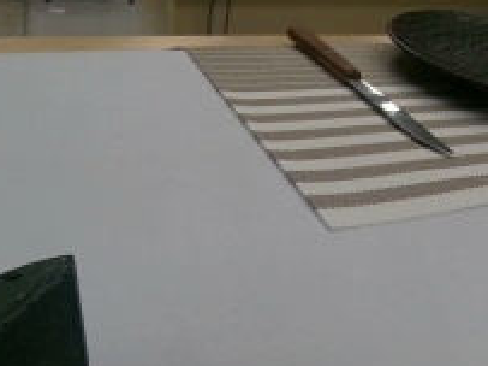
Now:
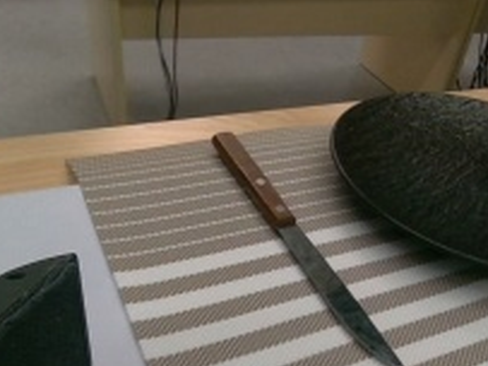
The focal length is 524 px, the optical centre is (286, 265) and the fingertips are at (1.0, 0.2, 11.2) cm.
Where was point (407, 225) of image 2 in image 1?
[451, 69]
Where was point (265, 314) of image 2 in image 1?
[340, 120]
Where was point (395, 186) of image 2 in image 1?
[443, 51]
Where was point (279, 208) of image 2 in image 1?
[348, 67]
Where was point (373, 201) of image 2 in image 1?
[425, 56]
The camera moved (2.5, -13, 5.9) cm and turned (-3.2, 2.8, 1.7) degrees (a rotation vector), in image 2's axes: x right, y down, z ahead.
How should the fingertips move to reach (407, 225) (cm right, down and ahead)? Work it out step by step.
In image 1: (451, 69)
Lens distortion: small
Without the rotation = (451, 69) rotated by (3.2, -2.8, -1.7) degrees = (420, 33)
Parallax in y = 33 - 225 = -192 px
Pixels from centre = 33 - 265 = -232 px
Depth = (focal length · move down - pixels from centre · move ahead) / parallax = (524 · (-13) - (-232) · 5.9) / (-192) = (-6812 - (-1368.8)) / (-192) = -5443.2 / (-192) = 28.3 cm
Right of the camera = (x - centre x) · depth / focal length = (407 - 286) · 28.3 / 524 = 6.5 cm
Down from the camera = (y - centre y) · depth / focal length = (225 - 265) · 28.3 / 524 = -2.2 cm
Offset = (right, down, depth) - fingertips = (6.5, -2.2, 28.3) - (1.0, 0.2, 11.2) = (5.5, -2.4, 17.1) cm
Between the fingers? no
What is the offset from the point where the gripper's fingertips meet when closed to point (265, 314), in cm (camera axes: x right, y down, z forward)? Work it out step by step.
In image 1: (340, 120)
Lens distortion: small
Without the rotation = (340, 120) rotated by (3.2, -2.8, -1.7) degrees = (310, 87)
Parallax in y = 87 - 314 = -227 px
Pixels from centre = 87 - 265 = -178 px
Depth = (focal length · move down - pixels from centre · move ahead) / parallax = (524 · (-13) - (-178) · 5.9) / (-227) = (-6812 - (-1050.2)) / (-227) = -5761.8 / (-227) = 25.4 cm
Right of the camera = (x - centre x) · depth / focal length = (265 - 286) · 25.4 / 524 = -1.0 cm
Down from the camera = (y - centre y) · depth / focal length = (314 - 265) · 25.4 / 524 = 2.4 cm
Offset = (right, down, depth) - fingertips = (-1.0, 2.4, 25.4) - (1.0, 0.2, 11.2) = (-2.0, 2.2, 14.2) cm
Between the fingers? no
